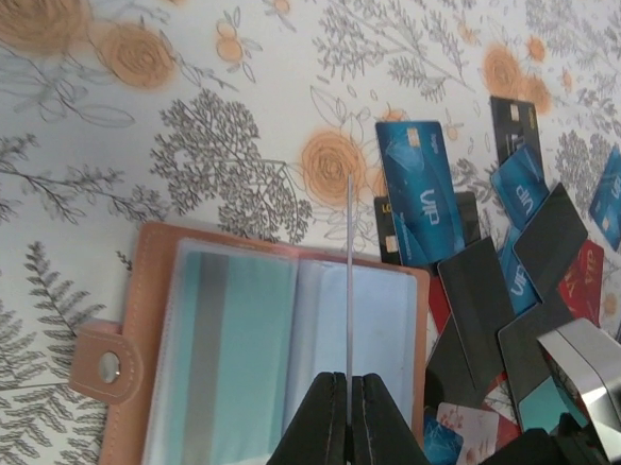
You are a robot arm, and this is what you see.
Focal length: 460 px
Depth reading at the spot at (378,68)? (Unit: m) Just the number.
0.267

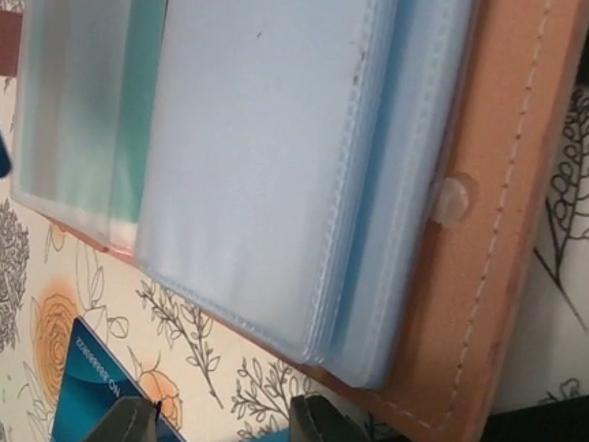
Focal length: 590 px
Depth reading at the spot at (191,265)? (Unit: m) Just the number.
0.110

